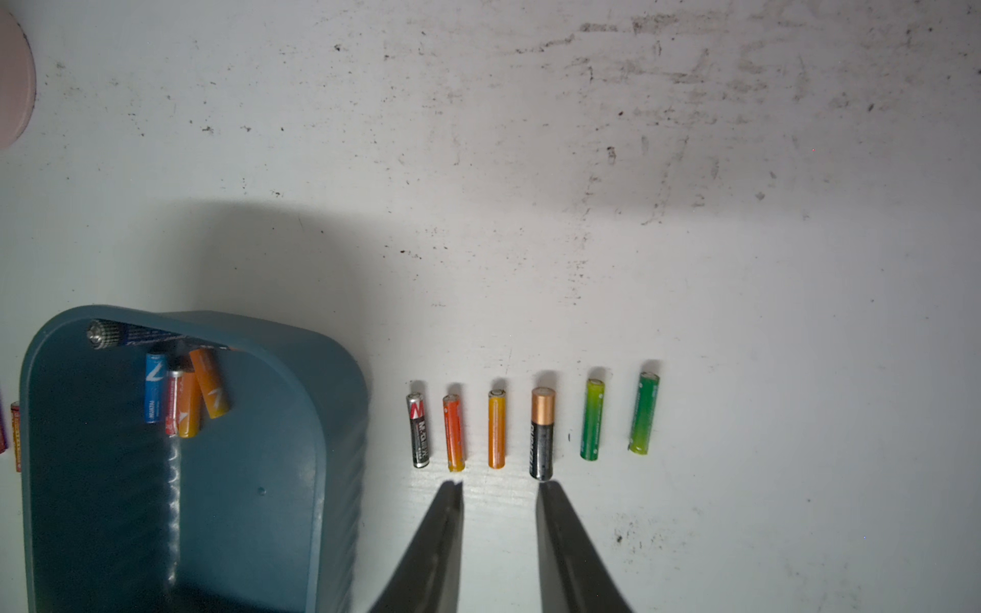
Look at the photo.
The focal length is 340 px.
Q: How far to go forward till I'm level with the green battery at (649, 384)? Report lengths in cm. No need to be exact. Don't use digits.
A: nine centimetres
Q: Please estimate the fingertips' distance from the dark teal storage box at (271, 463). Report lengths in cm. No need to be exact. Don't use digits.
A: twenty centimetres
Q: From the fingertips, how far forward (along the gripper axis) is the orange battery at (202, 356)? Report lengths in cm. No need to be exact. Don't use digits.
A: twelve centimetres
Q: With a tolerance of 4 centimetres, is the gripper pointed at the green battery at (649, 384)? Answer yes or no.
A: no
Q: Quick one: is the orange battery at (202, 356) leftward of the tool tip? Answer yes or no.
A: yes
